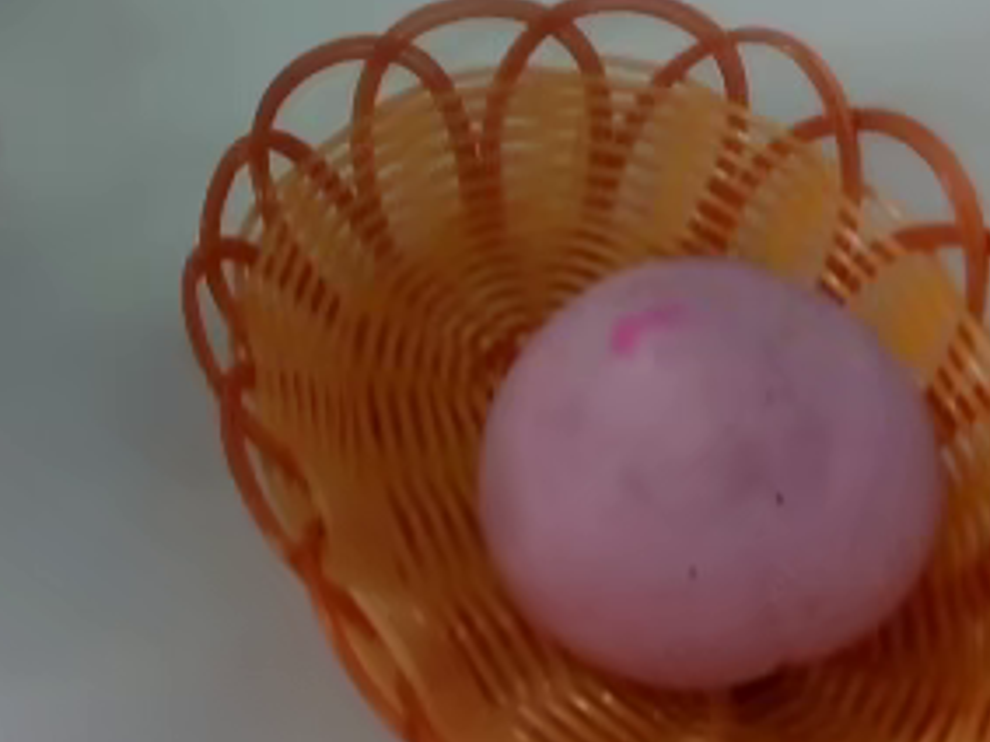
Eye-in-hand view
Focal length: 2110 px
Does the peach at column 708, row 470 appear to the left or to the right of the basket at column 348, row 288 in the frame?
Right
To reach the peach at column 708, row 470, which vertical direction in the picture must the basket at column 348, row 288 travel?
Down
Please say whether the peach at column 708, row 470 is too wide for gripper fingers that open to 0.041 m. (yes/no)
Yes
